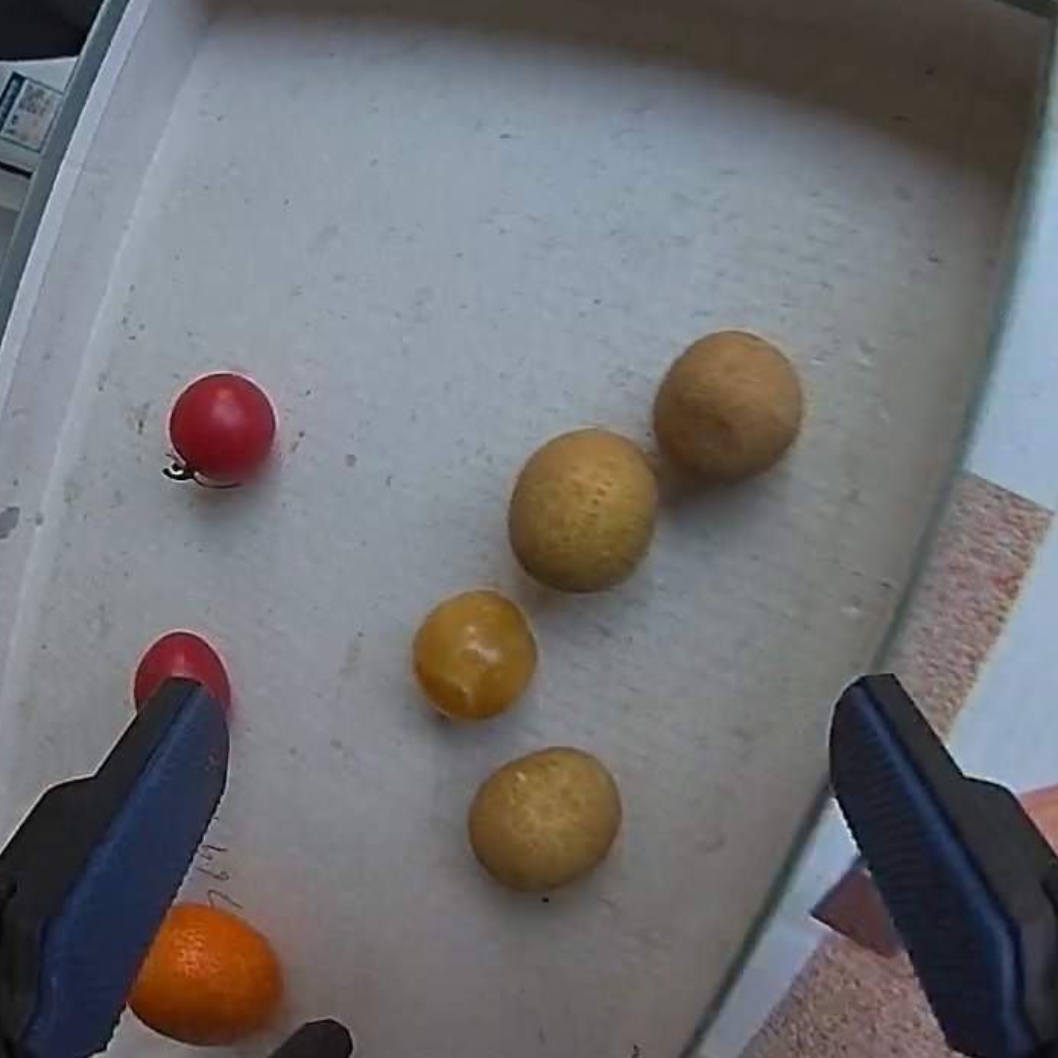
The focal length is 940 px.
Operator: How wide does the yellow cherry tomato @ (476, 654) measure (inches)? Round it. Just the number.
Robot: 1
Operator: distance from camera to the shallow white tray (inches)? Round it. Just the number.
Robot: 8
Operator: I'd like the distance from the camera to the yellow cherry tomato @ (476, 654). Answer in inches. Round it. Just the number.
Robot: 6
